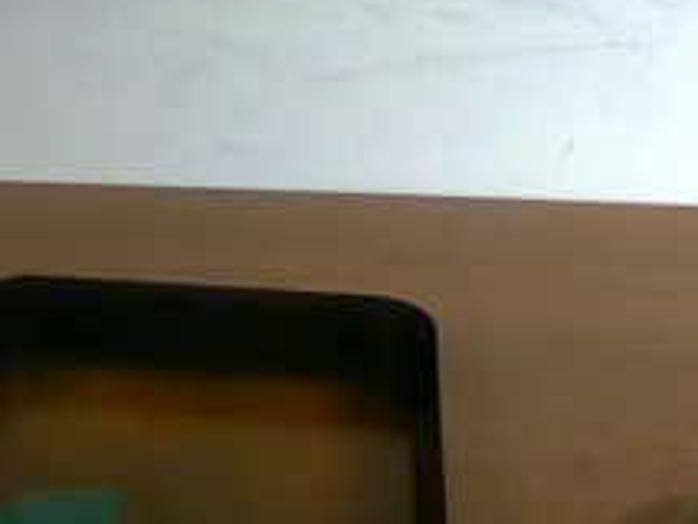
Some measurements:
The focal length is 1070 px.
The z-distance from the camera to the surface at x=214, y=309 is 43.0 cm.
Between the surface at x=588, y=489 and the surface at x=512, y=8, the one that lies farther from the camera is the surface at x=512, y=8.
Taking the surface at x=339, y=453 as the reference, the surface at x=34, y=263 is farther away by 13.3 cm.
The surface at x=388, y=112 appears at a camera distance of 61.3 cm.
